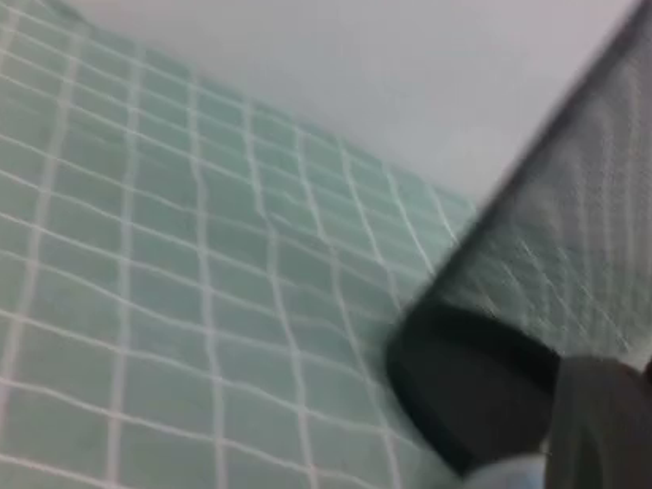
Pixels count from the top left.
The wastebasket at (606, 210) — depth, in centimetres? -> 46 centimetres
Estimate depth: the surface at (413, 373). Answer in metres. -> 0.52 metres
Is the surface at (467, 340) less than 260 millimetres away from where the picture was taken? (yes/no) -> no
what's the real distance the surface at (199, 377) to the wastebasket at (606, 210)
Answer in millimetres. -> 205 millimetres
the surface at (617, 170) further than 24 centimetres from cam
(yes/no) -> yes
